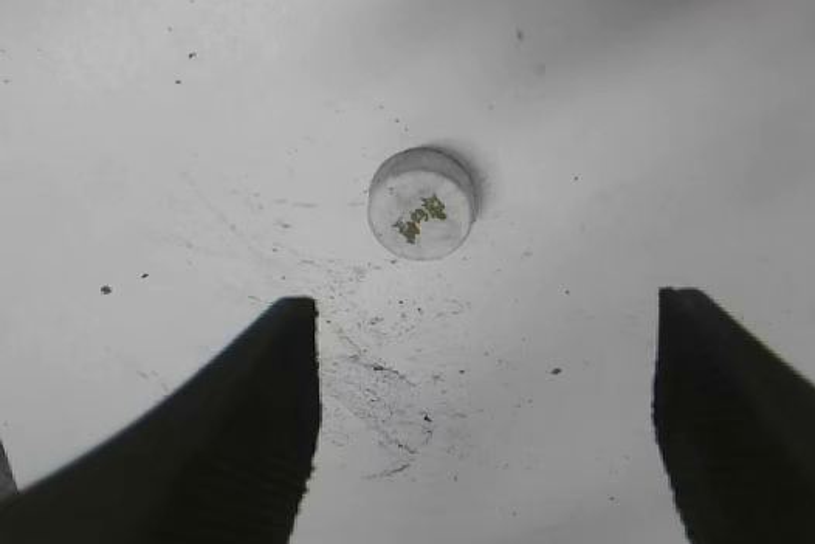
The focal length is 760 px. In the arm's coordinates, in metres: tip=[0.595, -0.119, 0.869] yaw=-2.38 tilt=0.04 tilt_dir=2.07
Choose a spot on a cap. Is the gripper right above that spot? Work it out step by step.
Cap: pixel (423, 200)
Going straight down, the gripper lands at: (489, 131)
Error right in the image ≈ -0.017 m
Error up in the image ≈ -0.015 m
Image right, in the arm's axes = (cos(yaw), sin(yaw)) = (cos(-2.38), sin(-2.38)) = (-0.724, -0.690)
Image up, in the arm's axes = (-sin(yaw), cos(yaw)) = (0.690, -0.724)
Move = error right × image right + error up × image up = -0.017 × (-0.724, -0.690) + (-0.015) × (0.690, -0.724) = (0.002, 0.023) m
Target = tip + move = (0.595, -0.119) + (0.002, 0.023) = (0.597, -0.096) m
Length of the move = √(0.002² + 0.023²) = 0.023 m
Lined up (within 0.02 m)? 0.023 ≥ 0.02, so no
